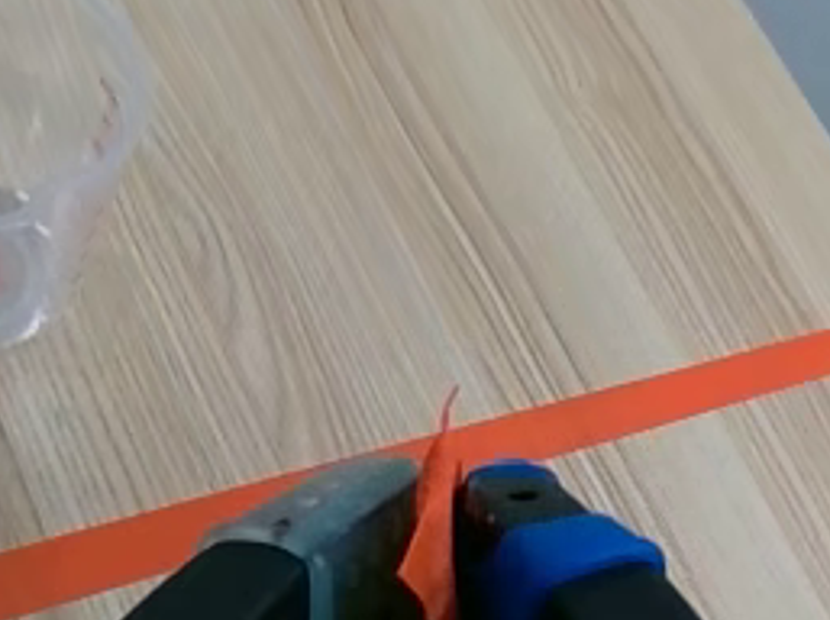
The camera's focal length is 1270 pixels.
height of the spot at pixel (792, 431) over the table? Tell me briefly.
Measured up from the table, the spot at pixel (792, 431) is at 0.000 metres.
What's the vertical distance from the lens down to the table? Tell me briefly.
The lens's height over the table is 0.358 metres.
